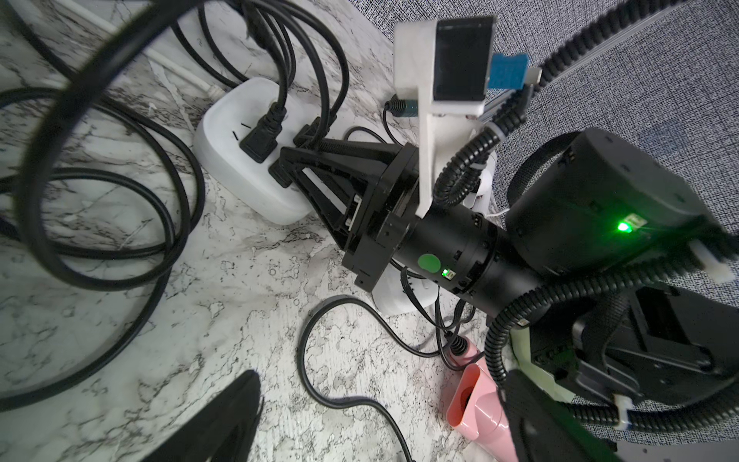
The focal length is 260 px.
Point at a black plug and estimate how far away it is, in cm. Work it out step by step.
Pixel: (258, 143)
Endpoints: (248, 155), (286, 111)
Span in pixels = √((286 − 248)² + (155 − 111)²) = 58 px
True span ≈ 3.8 cm
Depth = focal length × true span / span in pixels = 260 × 3.8 / 58 = 17.0 cm
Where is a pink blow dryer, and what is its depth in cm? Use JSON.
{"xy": [475, 416], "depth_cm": 28.8}
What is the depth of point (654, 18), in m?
0.572
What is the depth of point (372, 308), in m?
0.272
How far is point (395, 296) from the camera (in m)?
0.260
